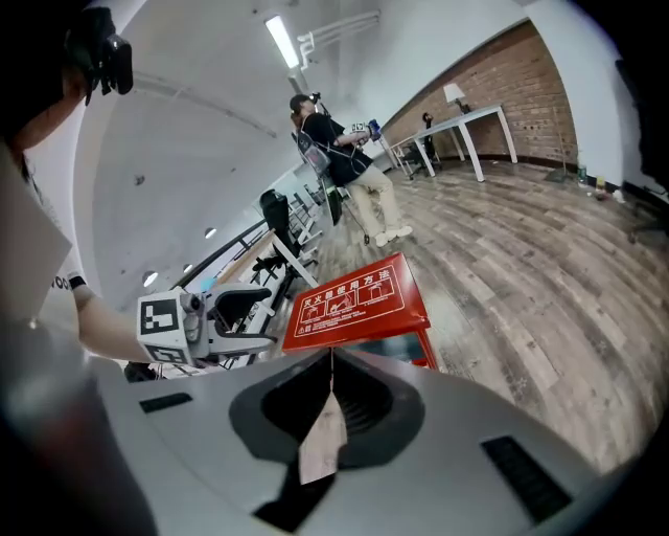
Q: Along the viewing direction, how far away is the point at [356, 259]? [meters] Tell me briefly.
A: 1.65 meters, roughly.
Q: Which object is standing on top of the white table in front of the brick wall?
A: A lamp with a white shade
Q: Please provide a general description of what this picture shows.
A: The picture shows a wide-angle view of a room with a wood-look floor, in which a red box with white printing is near the camera, a white gripper-like device is to its left, and a person in a black top and a cap stands in the background.
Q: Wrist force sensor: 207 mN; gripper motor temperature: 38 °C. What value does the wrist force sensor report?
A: 207 mN
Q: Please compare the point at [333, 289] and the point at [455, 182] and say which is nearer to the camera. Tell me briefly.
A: The point at [333, 289] is closer to the camera.
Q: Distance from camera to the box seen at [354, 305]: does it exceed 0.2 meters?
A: Yes
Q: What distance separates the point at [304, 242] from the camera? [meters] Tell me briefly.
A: It's roughly 3.60 meters from the lens.
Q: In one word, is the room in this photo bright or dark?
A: Bright
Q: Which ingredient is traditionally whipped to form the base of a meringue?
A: Egg whites
